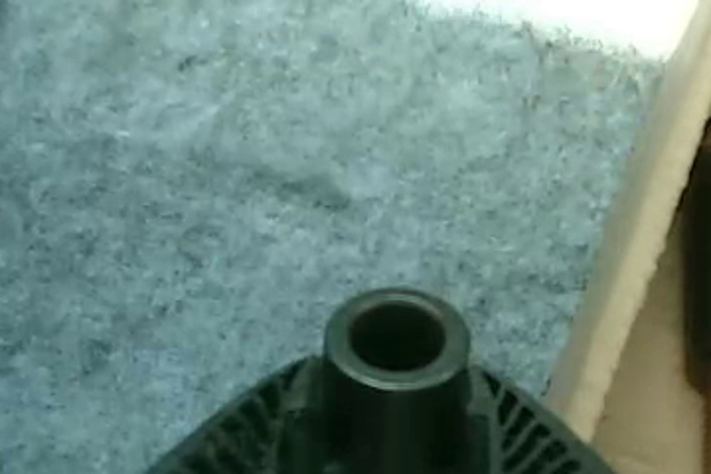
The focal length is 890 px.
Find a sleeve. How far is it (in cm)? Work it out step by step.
Position in the image: (395, 409)
Opposite edges: (295, 419), (484, 419)
Span in the image = 484 - 295 = 189 px
True span ≈ 2.5 cm
Distance = focal length · true span / span in the image = 890 · 2.5 / 189 = 11.8 cm
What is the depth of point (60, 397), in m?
0.186
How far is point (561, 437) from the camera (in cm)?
10.8
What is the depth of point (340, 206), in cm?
19.3
